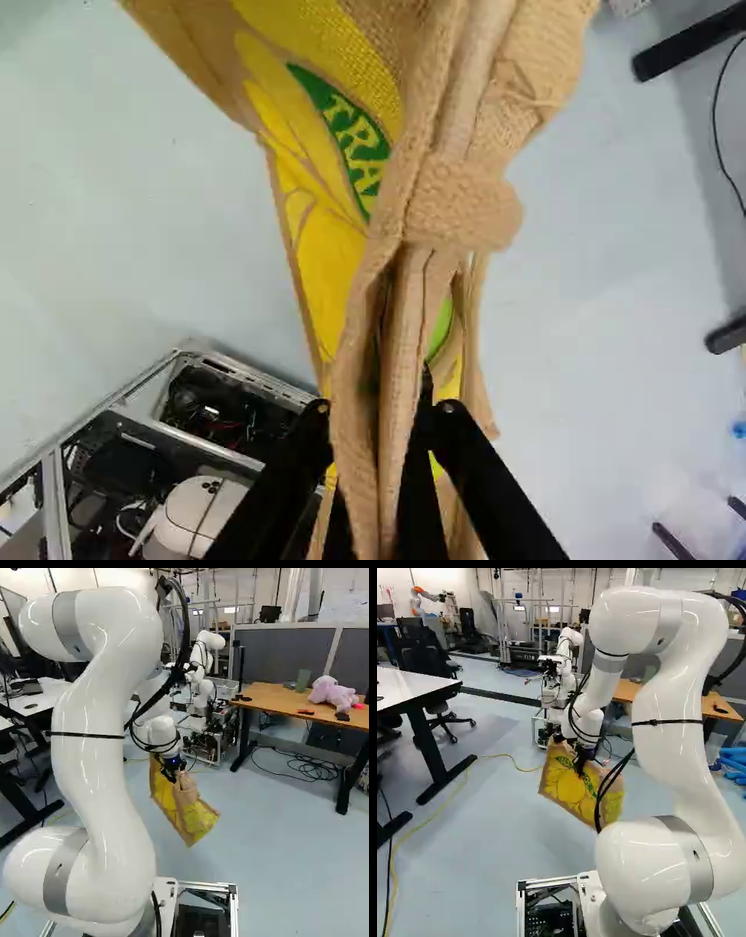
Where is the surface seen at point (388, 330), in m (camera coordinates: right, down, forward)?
(0.001, 0.012, 0.083)

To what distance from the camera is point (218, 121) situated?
2.081 feet

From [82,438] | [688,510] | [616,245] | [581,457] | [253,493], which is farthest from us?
[688,510]

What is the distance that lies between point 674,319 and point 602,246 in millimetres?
378

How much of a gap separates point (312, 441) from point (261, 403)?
2.236ft

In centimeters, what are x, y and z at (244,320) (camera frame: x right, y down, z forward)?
(-37.7, 8.0, 75.1)

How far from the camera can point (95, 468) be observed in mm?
381

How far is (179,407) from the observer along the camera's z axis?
0.638 metres

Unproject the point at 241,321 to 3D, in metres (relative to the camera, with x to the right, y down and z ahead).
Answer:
(-0.384, 0.083, 0.752)

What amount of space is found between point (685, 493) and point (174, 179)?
6.763 ft

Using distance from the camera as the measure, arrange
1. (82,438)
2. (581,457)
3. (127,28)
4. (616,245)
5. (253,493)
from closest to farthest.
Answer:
(253,493) < (82,438) < (127,28) < (616,245) < (581,457)

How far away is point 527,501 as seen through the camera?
0.290 feet

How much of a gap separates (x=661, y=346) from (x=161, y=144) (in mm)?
1524

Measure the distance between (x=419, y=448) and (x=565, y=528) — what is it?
142.3 centimetres

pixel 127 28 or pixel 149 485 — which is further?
pixel 127 28

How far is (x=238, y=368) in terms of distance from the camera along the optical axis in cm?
70.2

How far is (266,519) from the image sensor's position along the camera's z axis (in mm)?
84

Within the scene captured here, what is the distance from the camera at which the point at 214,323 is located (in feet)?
2.451

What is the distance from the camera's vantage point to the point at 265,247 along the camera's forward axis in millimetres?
712

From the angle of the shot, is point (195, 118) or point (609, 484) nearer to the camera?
point (195, 118)

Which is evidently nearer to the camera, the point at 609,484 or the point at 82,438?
the point at 82,438

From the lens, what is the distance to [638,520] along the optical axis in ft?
3.501

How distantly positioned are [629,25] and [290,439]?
1.096 metres
